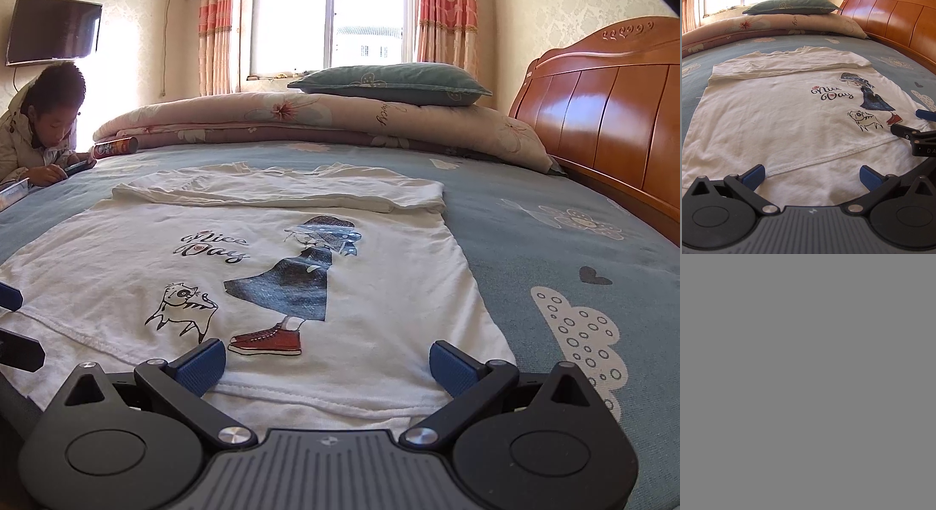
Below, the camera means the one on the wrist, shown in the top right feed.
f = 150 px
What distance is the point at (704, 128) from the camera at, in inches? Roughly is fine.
7

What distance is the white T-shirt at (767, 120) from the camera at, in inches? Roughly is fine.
8

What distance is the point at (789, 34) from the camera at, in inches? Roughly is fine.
33

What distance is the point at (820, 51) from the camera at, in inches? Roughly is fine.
19

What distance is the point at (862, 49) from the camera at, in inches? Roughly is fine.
24

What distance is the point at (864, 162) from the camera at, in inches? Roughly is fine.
6

